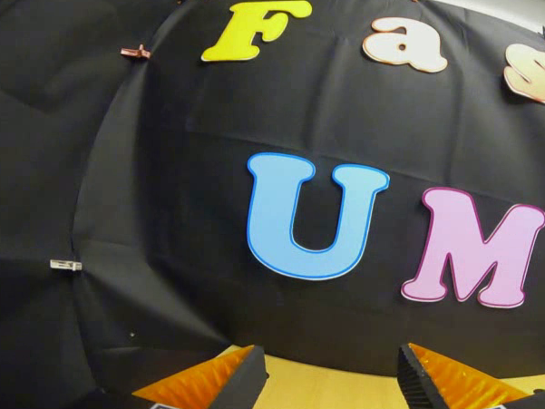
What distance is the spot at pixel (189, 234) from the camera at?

Estimated at 846 millimeters.

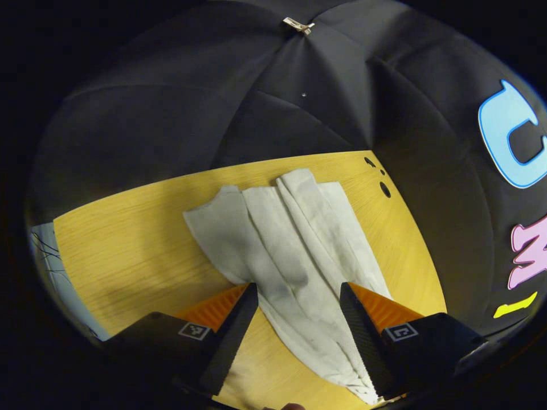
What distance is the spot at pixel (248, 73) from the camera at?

Estimated at 393 millimeters.

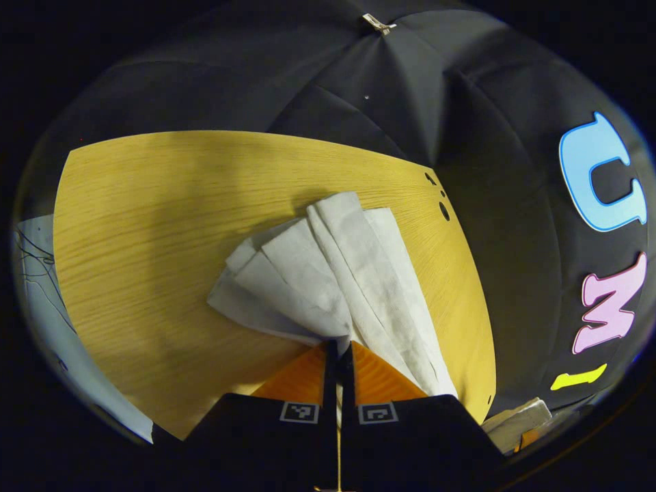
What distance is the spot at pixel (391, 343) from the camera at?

Estimated at 158 millimeters.

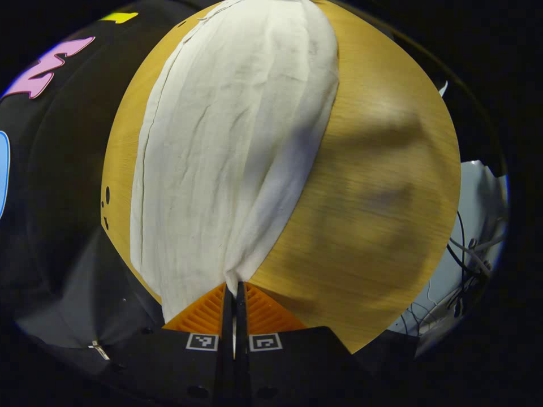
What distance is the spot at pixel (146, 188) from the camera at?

Estimated at 224 millimeters.

